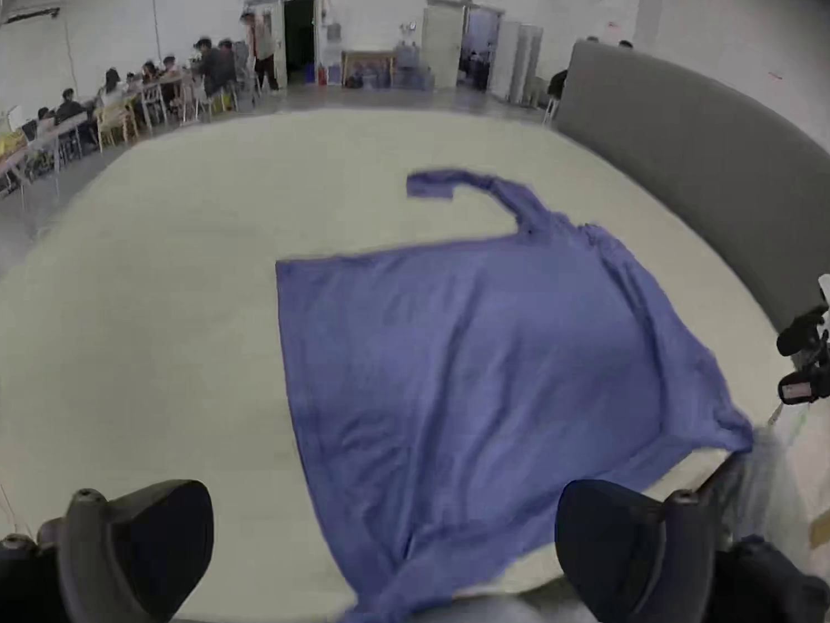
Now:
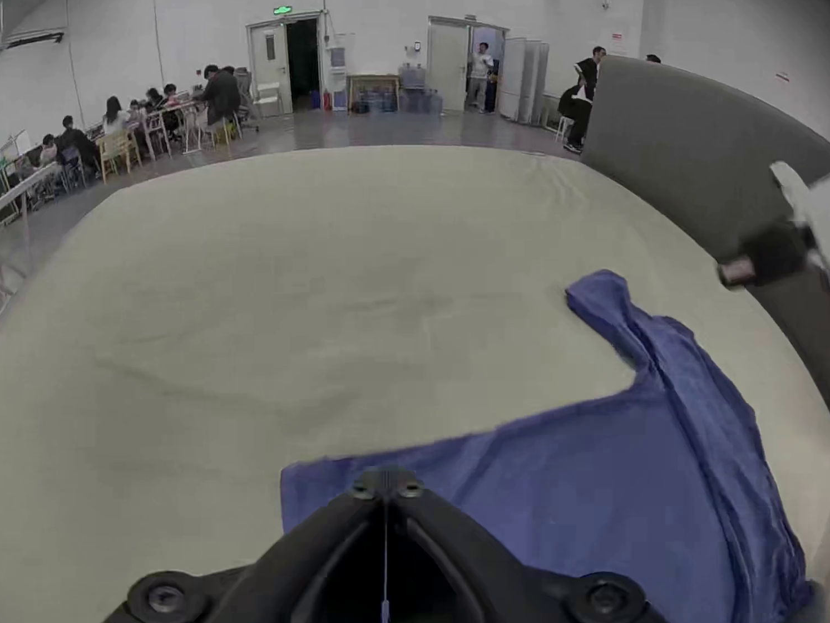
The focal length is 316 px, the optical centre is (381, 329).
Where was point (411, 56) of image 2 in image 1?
[406, 35]
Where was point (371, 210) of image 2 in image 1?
[378, 149]
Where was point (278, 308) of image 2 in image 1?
[319, 195]
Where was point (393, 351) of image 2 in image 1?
[400, 214]
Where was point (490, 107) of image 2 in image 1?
[482, 86]
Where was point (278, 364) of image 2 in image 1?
[325, 219]
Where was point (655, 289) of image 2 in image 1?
[595, 208]
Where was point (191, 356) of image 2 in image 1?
[259, 219]
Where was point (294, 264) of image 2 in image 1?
[326, 175]
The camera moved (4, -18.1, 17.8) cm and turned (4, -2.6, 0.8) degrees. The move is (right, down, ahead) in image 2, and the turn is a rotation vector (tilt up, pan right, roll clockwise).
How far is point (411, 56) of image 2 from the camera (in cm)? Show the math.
In image 1: (406, 35)
Lens distortion: too large to triangulate
Depth ≈ 474.5 cm
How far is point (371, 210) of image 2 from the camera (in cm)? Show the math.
In image 1: (378, 149)
Lens distortion: too large to triangulate
Depth ≈ 60.0 cm
